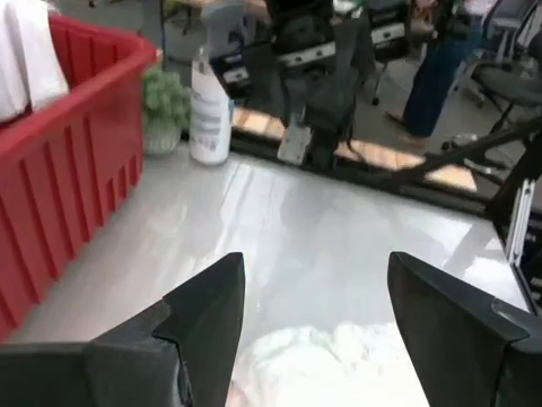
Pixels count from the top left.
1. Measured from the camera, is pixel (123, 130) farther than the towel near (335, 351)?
Yes.
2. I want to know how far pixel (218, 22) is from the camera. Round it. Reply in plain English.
The camera is 54 cm from pixel (218, 22).
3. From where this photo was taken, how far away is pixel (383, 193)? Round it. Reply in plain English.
74 cm or so.
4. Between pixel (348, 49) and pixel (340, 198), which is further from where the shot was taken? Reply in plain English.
Pixel (340, 198) is the farther one.
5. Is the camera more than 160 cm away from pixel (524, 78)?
Yes.
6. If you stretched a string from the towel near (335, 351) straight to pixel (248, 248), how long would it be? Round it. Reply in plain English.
21 cm
